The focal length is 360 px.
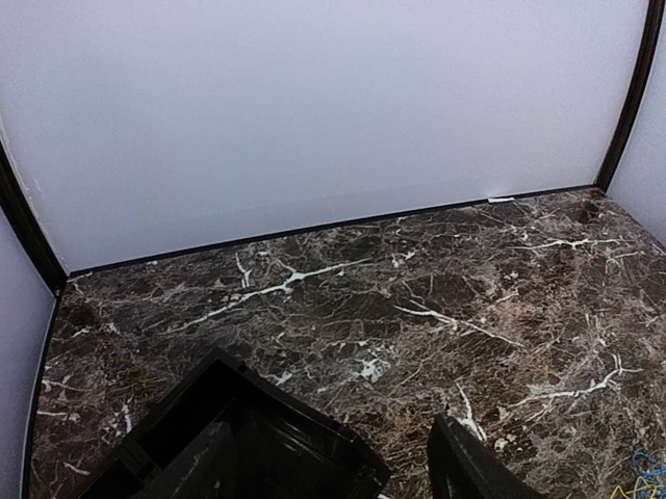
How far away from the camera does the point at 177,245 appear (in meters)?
0.53

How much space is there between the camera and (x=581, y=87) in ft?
1.73

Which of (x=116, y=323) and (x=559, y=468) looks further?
(x=116, y=323)

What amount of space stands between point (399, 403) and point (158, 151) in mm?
419

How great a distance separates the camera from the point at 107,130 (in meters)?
0.38

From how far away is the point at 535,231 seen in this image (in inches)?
21.34

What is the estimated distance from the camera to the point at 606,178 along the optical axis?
27.50 inches

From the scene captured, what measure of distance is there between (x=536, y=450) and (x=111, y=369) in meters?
0.47

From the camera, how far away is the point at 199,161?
17.75 inches

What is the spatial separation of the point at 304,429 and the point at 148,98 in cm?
40.4

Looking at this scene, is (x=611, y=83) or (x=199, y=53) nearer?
(x=199, y=53)

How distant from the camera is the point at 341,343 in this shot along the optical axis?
1.277 feet

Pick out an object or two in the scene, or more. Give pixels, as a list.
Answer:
- cables (644, 481)

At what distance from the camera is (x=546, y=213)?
0.58 metres

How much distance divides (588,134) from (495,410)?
0.66 metres

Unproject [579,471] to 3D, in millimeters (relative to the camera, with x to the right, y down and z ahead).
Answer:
(260, 225, 251)

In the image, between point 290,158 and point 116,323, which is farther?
point 290,158

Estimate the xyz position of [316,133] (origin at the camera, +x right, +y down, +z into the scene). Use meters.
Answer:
(-0.010, -0.161, 0.474)
